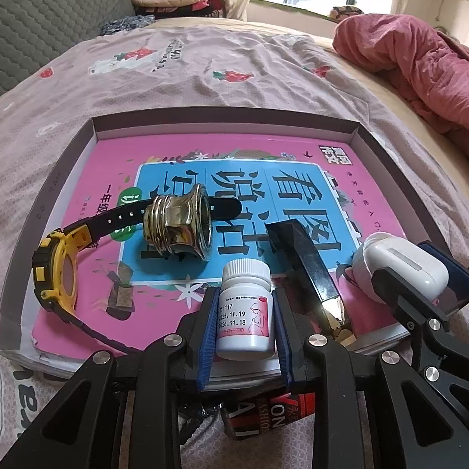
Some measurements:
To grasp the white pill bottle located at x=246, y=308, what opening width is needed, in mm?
24
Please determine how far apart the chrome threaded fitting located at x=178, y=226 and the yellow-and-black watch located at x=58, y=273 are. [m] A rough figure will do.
0.07
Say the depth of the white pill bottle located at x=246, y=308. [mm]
100
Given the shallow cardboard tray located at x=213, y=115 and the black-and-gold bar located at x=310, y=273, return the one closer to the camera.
black-and-gold bar
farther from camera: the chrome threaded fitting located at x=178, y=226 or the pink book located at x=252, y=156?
pink book
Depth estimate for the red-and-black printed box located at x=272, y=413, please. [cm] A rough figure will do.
10
